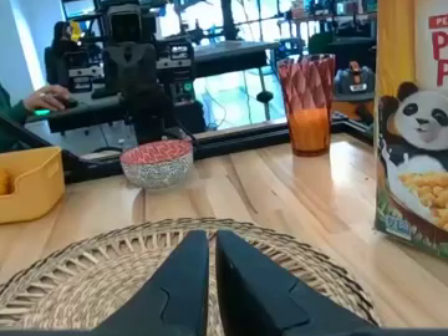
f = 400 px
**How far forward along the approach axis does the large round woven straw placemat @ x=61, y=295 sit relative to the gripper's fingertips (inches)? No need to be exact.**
Approx. 9 inches

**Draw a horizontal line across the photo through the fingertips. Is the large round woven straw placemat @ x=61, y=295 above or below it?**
Below

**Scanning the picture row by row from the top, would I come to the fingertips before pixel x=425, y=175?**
No

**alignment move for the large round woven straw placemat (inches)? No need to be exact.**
Left by 5 inches and down by 7 inches

